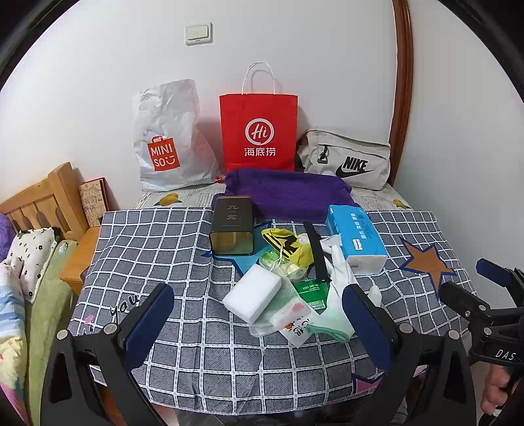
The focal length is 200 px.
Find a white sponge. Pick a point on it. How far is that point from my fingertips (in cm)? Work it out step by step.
Where the fingertips would meet: pixel (258, 280), depth ≈ 13.1 cm
White sponge: pixel (250, 296), depth ≈ 27.1 cm
Forward = object depth - fingertip depth = 27.1 - 13.1 = 14.0 cm
Right of the fingertips ≈ -1.2 cm
Down from the fingertips ≈ 6.2 cm
Total distance = √(forward² + right² + down²) = √(14.0² + (-1.2)² + 6.2²) = 15.4 cm
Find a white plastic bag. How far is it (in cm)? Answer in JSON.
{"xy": [175, 156], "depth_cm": 49.2}
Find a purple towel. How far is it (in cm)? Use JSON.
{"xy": [291, 196], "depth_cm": 55.2}
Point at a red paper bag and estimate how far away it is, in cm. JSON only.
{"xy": [259, 123], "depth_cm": 53.5}
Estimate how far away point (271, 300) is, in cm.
29.8
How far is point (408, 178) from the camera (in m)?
0.675
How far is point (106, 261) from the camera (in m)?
0.343
